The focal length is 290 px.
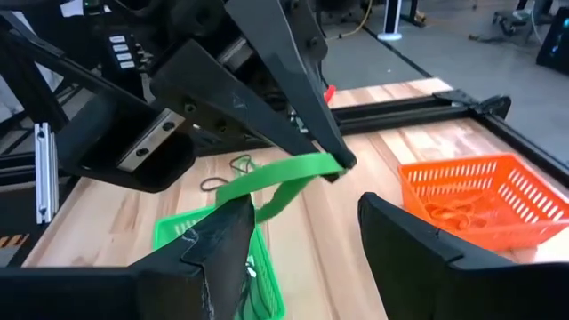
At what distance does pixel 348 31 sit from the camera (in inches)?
154.77

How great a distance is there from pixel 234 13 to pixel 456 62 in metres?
3.370

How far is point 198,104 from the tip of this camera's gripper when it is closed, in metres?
0.067

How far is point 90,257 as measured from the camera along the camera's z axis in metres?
0.366

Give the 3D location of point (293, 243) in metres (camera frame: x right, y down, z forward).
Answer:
(0.013, 0.106, 0.358)

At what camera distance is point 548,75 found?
2.464 meters

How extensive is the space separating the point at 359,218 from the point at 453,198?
1.134 ft

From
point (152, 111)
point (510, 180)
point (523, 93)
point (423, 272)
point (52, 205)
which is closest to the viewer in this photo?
point (423, 272)

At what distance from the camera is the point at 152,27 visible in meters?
0.128

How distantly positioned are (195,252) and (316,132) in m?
0.057

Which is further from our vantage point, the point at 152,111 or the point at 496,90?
the point at 496,90

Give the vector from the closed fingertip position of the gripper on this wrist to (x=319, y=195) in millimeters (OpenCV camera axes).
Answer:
(42, 36, 311)

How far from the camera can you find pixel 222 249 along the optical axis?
0.069 metres

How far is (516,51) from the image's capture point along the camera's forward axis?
2.957 metres

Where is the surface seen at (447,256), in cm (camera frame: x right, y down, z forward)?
(3.6, 2.1, 6.2)

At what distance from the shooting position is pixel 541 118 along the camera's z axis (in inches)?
77.30

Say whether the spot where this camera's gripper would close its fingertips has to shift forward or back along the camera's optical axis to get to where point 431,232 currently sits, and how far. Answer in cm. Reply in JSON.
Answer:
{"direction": "back", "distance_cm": 3.5}

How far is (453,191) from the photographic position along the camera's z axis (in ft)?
1.264

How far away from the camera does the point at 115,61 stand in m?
1.472

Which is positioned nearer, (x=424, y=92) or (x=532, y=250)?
(x=532, y=250)

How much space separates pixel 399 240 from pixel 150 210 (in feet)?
1.376

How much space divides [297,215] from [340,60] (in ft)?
9.991

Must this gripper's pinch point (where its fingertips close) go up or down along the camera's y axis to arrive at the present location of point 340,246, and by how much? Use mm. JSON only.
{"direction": "down", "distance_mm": 89}

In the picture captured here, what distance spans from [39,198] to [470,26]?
4.656 metres

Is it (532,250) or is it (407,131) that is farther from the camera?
(407,131)

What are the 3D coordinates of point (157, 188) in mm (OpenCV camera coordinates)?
(-73, 18, 168)

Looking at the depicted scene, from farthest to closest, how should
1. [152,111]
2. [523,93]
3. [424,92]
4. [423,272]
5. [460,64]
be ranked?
[460,64] → [523,93] → [424,92] → [152,111] → [423,272]
